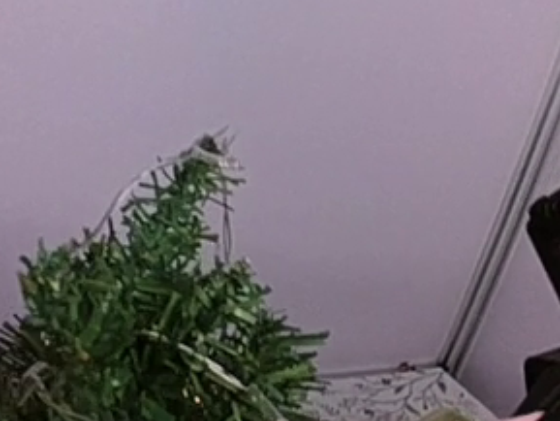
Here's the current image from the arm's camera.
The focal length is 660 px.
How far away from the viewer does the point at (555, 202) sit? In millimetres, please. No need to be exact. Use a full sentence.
The point at (555, 202) lies at roughly 244 mm from the camera.
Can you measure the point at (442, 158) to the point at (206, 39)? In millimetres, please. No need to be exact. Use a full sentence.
Between the point at (442, 158) and the point at (206, 39), the distance is 378 mm.
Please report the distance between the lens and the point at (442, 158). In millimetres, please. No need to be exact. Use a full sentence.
In camera coordinates, the point at (442, 158) has a depth of 863 mm.
